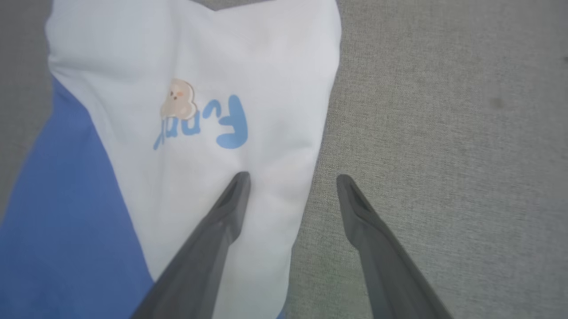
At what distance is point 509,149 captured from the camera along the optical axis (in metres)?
0.140

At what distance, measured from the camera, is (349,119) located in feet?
0.489

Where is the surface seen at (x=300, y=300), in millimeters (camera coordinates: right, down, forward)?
(9, 82, 125)

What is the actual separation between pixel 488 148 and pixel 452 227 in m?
0.059

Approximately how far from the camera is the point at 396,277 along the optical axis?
61 millimetres

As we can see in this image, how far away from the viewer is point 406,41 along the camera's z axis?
16.6 centimetres

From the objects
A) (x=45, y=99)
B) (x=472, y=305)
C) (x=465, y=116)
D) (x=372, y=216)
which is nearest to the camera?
(x=372, y=216)

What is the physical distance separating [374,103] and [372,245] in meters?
0.109

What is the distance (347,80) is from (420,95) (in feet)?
0.169

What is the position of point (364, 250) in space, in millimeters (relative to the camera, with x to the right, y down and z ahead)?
(28, 33, 77)

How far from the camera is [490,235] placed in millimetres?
129

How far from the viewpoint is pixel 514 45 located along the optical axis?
0.164 metres

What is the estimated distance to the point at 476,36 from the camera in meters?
0.167

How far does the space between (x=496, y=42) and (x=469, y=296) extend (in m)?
0.188

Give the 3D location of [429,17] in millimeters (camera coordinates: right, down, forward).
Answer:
(118, -115, 173)

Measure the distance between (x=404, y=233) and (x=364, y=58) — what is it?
0.409 ft

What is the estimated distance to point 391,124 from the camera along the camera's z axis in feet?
0.482

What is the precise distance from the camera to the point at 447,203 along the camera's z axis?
5.26 inches

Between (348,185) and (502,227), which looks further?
(502,227)

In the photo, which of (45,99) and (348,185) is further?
(45,99)

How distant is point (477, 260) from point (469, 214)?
2.7 cm

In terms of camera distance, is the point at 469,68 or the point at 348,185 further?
the point at 469,68

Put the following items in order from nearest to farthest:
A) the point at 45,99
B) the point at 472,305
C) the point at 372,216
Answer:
the point at 372,216, the point at 472,305, the point at 45,99
